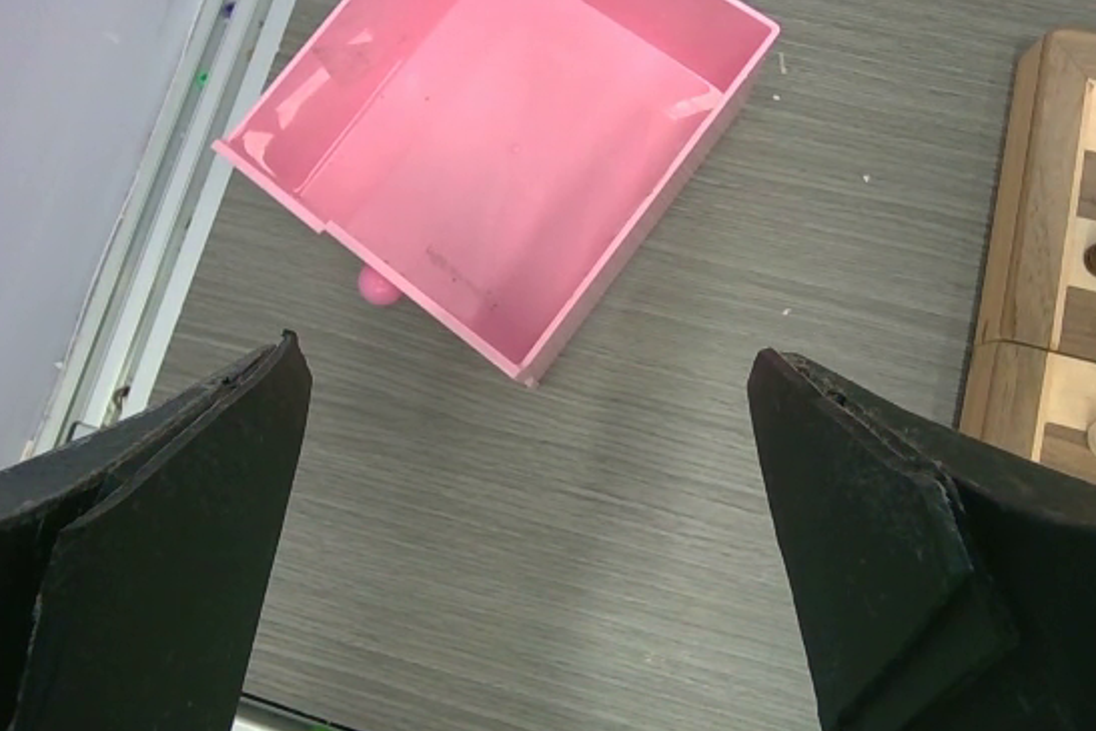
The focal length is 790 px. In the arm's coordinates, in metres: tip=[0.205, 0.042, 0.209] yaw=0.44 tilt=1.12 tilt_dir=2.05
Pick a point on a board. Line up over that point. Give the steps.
Board: pixel (1072, 353)
Spot straight below the gripper: (574, 424)
Gap right in the picture ≈ 0.198 m
Gap up in the picture ≈ 0.025 m
Picture right, in the arm's axes = (cos(yaw), sin(yaw)) = (cos(0.44), sin(0.44)) = (0.905, 0.426)
Picture up, in the arm's axes = (-sin(yaw), cos(yaw)) = (-0.426, 0.905)
Move = gap right × picture right + gap up × picture up = 0.198 × (0.905, 0.426) + 0.025 × (-0.426, 0.905) = (0.169, 0.107) m
Target = tip + move = (0.205, 0.042) + (0.169, 0.107) = (0.374, 0.149) m
Distance to move = √(0.169² + 0.107²) = 0.200 m
Lined up before the move (within 0.02 m)? 0.200 ≥ 0.02, so no
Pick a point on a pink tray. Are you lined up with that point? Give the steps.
Pink tray: pixel (511, 97)
Spot straight below the gripper: (574, 424)
Gap right in the picture ≈ -0.027 m
Gap up in the picture ≈ 0.151 m
Picture right, in the arm's axes = (cos(yaw), sin(yaw)) = (cos(0.44), sin(0.44)) = (0.905, 0.426)
Picture up, in the arm's axes = (-sin(yaw), cos(yaw)) = (-0.426, 0.905)
Move = gap right × picture right + gap up × picture up = -0.027 × (0.905, 0.426) + 0.151 × (-0.426, 0.905) = (-0.089, 0.125) m
Target = tip + move = (0.205, 0.042) + (-0.089, 0.125) = (0.116, 0.167) m
Distance to move = √((-0.089)² + 0.125²) = 0.153 m
Lined up (within 0.02 m)? 0.153 ≥ 0.02, so no
